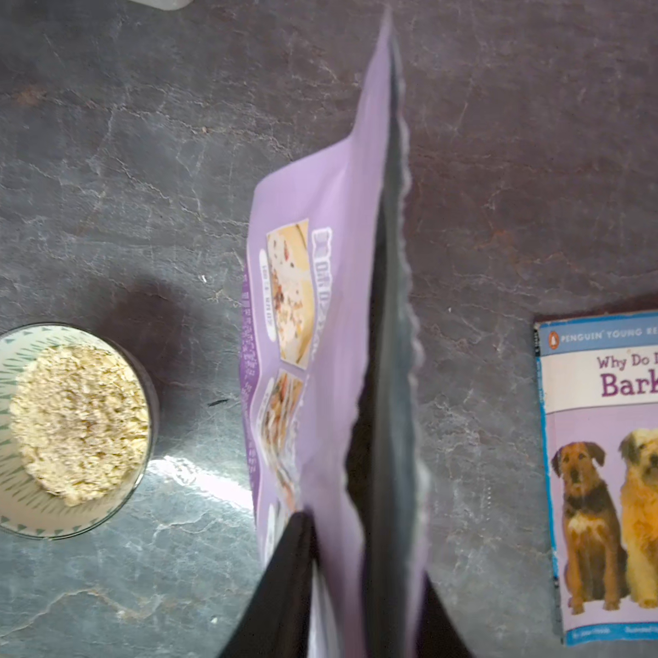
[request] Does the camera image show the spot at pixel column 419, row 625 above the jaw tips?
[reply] No.
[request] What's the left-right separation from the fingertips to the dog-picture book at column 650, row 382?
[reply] To be in line with the dog-picture book, the fingertips should slide 229 millimeters right.
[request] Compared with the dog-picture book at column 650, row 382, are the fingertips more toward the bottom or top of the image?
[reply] The fingertips are nearer the bottom of the image than the dog-picture book at column 650, row 382.
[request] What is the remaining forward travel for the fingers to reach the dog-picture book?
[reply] Along the tool axis, the dog-picture book sits beyond the tool tip by 165 millimeters.
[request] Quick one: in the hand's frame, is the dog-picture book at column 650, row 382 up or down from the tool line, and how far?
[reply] The up/down move of the end effector in its own frame that lines it up with the dog-picture book at column 650, row 382 is 71 millimeters down.
